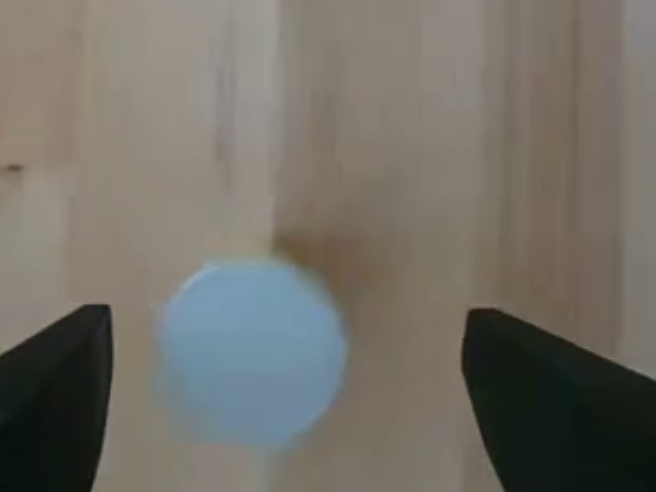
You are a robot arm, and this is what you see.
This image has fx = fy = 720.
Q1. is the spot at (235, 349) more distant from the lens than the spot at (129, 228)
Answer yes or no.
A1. no

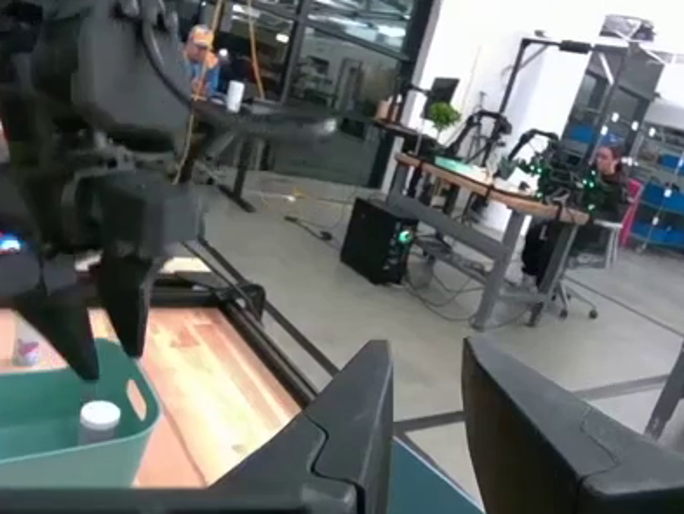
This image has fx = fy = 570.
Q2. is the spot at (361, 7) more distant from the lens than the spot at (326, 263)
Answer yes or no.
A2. yes

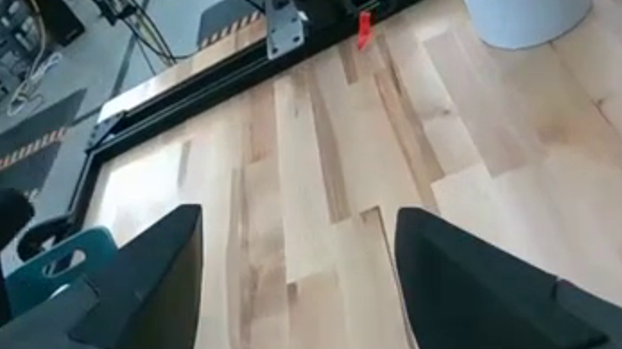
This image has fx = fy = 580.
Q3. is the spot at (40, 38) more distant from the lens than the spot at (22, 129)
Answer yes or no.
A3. yes

